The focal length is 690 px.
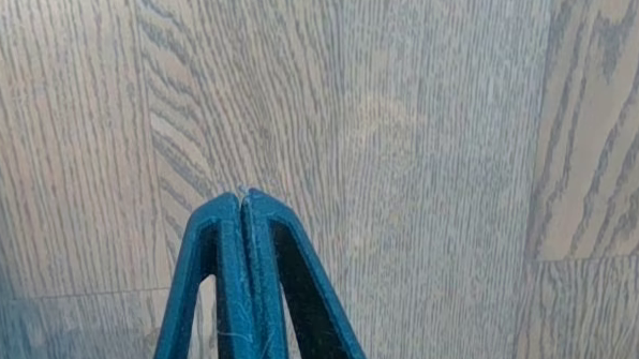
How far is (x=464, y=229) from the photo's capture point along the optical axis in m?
0.50

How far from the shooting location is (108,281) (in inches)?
18.82

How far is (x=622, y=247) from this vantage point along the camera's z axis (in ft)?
1.70

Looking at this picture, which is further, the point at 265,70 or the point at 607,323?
the point at 607,323

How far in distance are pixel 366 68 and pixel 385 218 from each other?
0.338 feet

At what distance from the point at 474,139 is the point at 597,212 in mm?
103

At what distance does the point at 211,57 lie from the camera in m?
0.44

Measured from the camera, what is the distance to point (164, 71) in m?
0.44

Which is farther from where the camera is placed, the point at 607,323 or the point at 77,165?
the point at 607,323

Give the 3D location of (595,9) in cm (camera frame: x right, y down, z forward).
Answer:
(15.9, -9.9, 46.0)

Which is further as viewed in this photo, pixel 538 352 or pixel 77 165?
pixel 538 352

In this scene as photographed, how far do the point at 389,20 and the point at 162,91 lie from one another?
146mm

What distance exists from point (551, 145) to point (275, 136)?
0.584 feet

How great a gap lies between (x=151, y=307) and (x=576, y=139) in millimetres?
307

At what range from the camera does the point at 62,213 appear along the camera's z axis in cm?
45.7

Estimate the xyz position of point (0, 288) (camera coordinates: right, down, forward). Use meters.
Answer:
(-0.234, 0.079, 0.471)

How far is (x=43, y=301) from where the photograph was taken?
1.568 feet

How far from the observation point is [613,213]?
1.663 feet

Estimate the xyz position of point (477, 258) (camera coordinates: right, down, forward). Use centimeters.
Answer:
(10.6, 5.7, 50.5)

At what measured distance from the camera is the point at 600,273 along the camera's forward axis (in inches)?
20.51

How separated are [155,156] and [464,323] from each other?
25.3 centimetres
